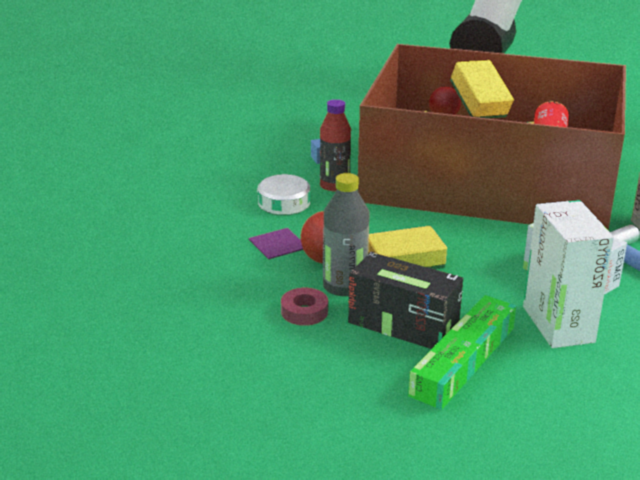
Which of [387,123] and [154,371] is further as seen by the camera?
[387,123]

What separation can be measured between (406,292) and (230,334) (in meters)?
0.241

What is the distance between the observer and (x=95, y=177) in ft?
5.688

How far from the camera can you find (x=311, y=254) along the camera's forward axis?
1467mm

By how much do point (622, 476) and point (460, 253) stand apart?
0.490 metres

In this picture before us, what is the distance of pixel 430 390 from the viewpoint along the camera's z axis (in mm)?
1203

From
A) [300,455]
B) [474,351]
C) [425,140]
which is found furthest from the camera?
[425,140]

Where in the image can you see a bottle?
(334,145)

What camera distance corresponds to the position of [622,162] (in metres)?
1.798

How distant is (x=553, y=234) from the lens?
1274mm

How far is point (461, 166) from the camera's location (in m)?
1.582

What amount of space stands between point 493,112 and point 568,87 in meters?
0.190

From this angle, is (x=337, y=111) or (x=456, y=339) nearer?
(x=456, y=339)

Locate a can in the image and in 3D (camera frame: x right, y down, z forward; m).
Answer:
[284,195], at (-0.056, -0.071, 1.605)

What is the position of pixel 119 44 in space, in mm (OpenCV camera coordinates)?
(-459, -448, 2319)

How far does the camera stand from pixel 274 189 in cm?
162.3

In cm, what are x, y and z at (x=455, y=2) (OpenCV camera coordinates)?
(35.0, -61.3, 261.3)

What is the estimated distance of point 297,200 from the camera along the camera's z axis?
160.9 centimetres

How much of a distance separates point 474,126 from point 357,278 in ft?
1.206
